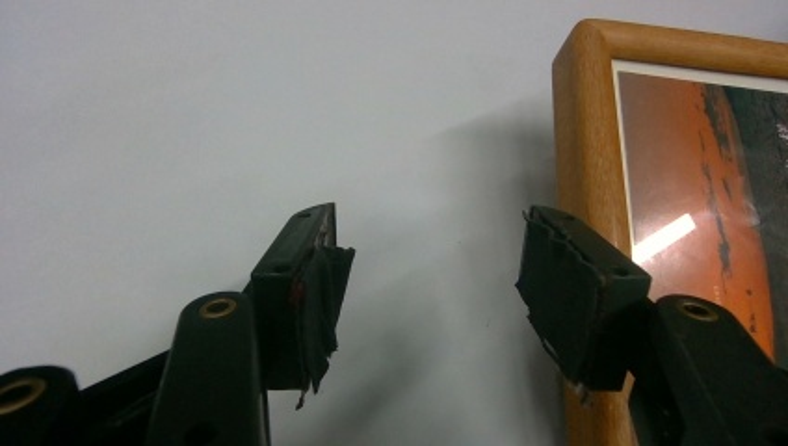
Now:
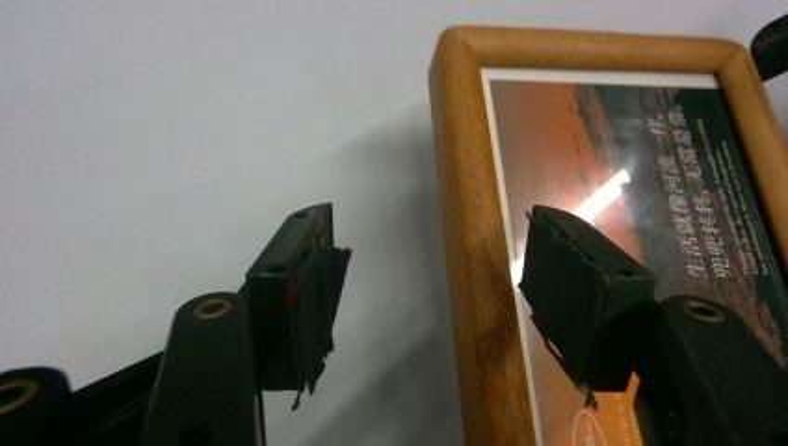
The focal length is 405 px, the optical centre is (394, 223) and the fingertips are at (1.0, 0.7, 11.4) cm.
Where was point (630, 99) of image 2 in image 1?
[760, 103]
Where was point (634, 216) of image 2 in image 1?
[758, 215]
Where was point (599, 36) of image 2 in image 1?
[733, 39]
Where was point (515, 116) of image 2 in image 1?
[641, 107]
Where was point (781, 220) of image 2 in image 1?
out of view
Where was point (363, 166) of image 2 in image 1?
[459, 153]
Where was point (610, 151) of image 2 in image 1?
[735, 150]
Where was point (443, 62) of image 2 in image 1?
[576, 49]
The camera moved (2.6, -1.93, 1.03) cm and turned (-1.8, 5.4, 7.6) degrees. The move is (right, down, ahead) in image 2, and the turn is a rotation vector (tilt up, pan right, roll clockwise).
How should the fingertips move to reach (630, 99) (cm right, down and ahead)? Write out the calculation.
Same point in image 1: (760, 103)
Lens distortion: small
Corrected for the turn = (760, 103) rotated by (1.8, -5.4, -7.6) degrees = (681, 56)
Parallax in x = 681 - 630 = 51 px
Pixels from centre = 681 - 394 = 287 px
Depth = (focal length × move right - pixels from centre × move ahead) / parallax = (405 × 2.6 - 287 × 1.03) / 51 = (1053 - 295.61) / 51 = 757.39 / 51 = 14.9 cm
Right of the camera = (x - centre x) × depth / focal length = (630 - 394) × 14.9 / 405 = 8.7 cm
Down from the camera = (y - centre y) × depth / focal length = (99 - 223) × 14.9 / 405 = -4.6 cm
Offset = (right, down, depth) - fingertips = (8.7, -4.6, 14.9) - (1.0, 0.7, 11.4) = (7.7, -5.3, 3.5) cm
Would the fingertips close on that exact spot? no
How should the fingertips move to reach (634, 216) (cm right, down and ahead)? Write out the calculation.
Same point in image 1: (758, 215)
Lens distortion: small
Corrected for the turn = (758, 215) rotated by (1.8, -5.4, -7.6) degrees = (691, 161)
Parallax in x = 691 - 634 = 57 px
Pixels from centre = 691 - 394 = 297 px
Depth = (focal length × move right - pixels from centre × move ahead) / parallax = (405 × 2.6 - 297 × 1.03) / 57 = (1053 - 305.91) / 57 = 747.09 / 57 = 13.1 cm
Right of the camera = (x - centre x) × depth / focal length = (634 - 394) × 13.1 / 405 = 7.8 cm
Down from the camera = (y - centre y) × depth / focal length = (216 - 223) × 13.1 / 405 = -0.2 cm
Offset = (right, down, depth) - fingertips = (7.8, -0.2, 13.1) - (1.0, 0.7, 11.4) = (6.8, -0.9, 1.7) cm
Would the fingertips close on that exact spot? no
